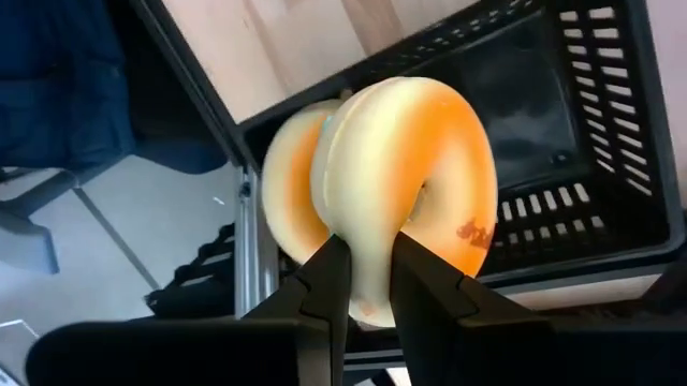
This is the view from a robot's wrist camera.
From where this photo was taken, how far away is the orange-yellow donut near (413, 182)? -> ~3.9 inches.
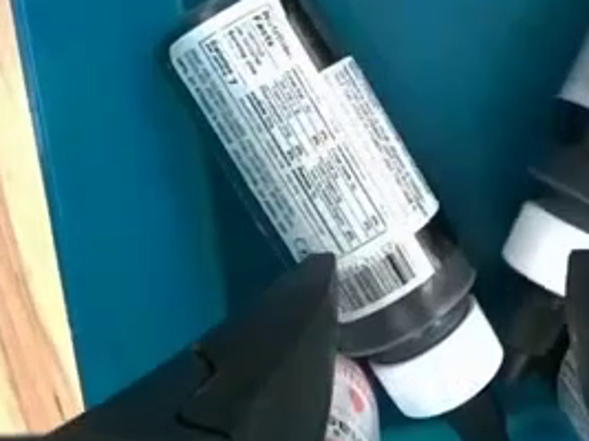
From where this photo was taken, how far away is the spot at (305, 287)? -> ~3.7 inches.
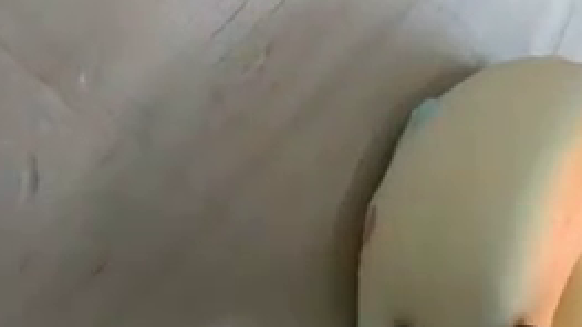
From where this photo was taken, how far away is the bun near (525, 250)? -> ~3.5 inches.
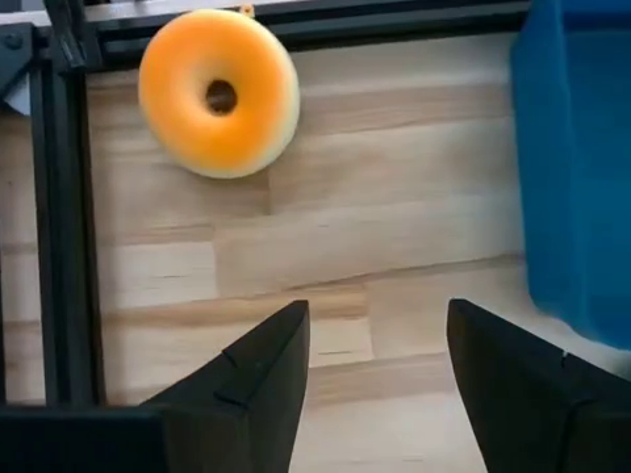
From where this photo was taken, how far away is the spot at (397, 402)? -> ~9.2 inches.
